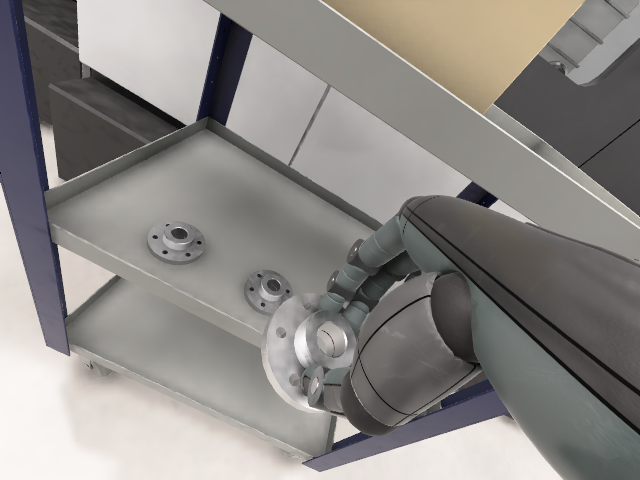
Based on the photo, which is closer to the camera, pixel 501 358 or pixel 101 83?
pixel 501 358

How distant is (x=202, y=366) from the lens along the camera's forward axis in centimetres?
66.1

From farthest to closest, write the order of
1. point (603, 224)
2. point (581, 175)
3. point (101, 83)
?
point (101, 83), point (581, 175), point (603, 224)

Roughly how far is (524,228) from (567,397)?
0.155 ft

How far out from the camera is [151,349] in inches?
24.96

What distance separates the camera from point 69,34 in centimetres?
89.7

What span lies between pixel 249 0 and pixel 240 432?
868 millimetres

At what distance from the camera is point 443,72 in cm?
19.5

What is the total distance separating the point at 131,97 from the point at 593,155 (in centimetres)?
125.3

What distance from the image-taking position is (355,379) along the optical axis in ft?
0.346

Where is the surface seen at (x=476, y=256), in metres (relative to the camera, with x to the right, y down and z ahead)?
(0.044, 0.005, 0.081)

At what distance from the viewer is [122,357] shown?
0.599 meters

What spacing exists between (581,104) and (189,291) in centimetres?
88.4

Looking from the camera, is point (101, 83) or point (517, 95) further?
point (101, 83)

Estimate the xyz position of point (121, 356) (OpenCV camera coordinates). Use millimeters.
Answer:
(-416, 244, 600)

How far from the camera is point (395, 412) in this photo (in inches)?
3.79

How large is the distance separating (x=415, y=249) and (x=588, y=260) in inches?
2.16

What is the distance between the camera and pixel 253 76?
2.399 feet

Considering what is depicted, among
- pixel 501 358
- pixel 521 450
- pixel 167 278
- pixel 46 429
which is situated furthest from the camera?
pixel 521 450

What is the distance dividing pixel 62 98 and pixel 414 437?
43.96 inches

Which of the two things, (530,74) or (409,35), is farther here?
(530,74)

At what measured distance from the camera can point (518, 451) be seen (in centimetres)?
113.6

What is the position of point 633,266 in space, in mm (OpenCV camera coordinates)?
(69, 6, 63)
